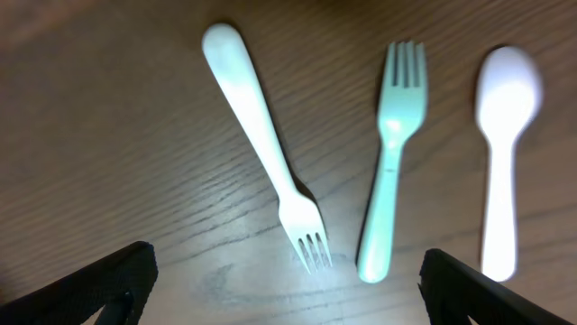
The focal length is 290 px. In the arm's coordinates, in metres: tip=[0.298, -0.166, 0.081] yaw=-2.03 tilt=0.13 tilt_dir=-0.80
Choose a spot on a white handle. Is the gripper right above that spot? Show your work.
White handle: pixel (225, 51)
Going straight down, the gripper lands at: (280, 175)
Error right in the image ~ -0.029 m
Error up in the image ~ 0.070 m
Image right, in the arm's axes = (cos(yaw), sin(yaw)) = (cos(-2.03), sin(-2.03)) = (-0.443, -0.896)
Image up, in the arm's axes = (-sin(yaw), cos(yaw)) = (0.896, -0.443)
Move = error right * image right + error up * image up = -0.029 * (-0.443, -0.896) + 0.070 * (0.896, -0.443) = (0.076, -0.005) m
Target = tip + move = (0.298, -0.166) + (0.076, -0.005) = (0.374, -0.171) m
Length of the move = sqrt(0.076**2 + (-0.005)**2) = 0.076 m
Lined up (within 0.02 m)? 0.076 >= 0.02, so no
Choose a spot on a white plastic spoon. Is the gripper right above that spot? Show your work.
White plastic spoon: pixel (509, 90)
Going straight down, the gripper lands at: (280, 175)
Error right in the image ~ 0.129 m
Error up in the image ~ 0.050 m
Image right, in the arm's axes = (cos(yaw), sin(yaw)) = (cos(-2.03), sin(-2.03)) = (-0.443, -0.896)
Image up, in the arm's axes = (-sin(yaw), cos(yaw)) = (0.896, -0.443)
Move = error right * image right + error up * image up = 0.129 * (-0.443, -0.896) + 0.050 * (0.896, -0.443) = (-0.012, -0.138) m
Target = tip + move = (0.298, -0.166) + (-0.012, -0.138) = (0.286, -0.304) m
Length of the move = sqrt((-0.012)**2 + (-0.138)**2) = 0.139 m
Lined up (within 0.02 m)? 0.139 >= 0.02, so no
